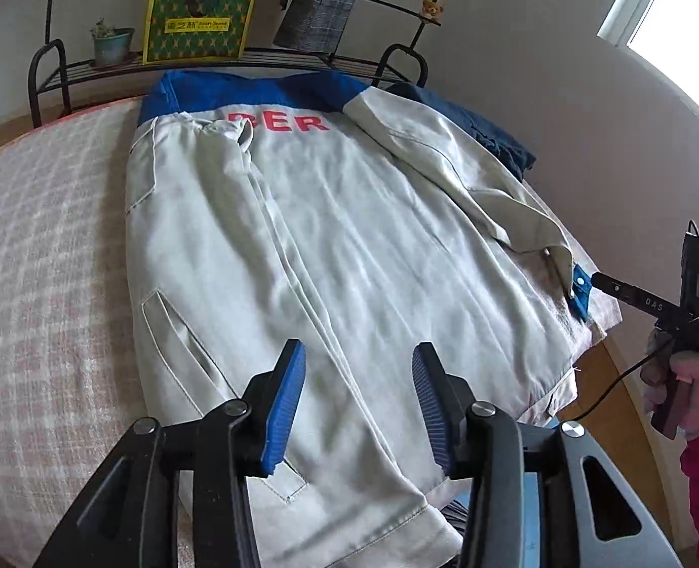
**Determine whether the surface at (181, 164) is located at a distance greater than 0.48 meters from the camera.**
nope

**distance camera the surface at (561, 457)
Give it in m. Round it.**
roughly 0.06 meters

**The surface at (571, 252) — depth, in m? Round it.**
roughly 0.38 meters

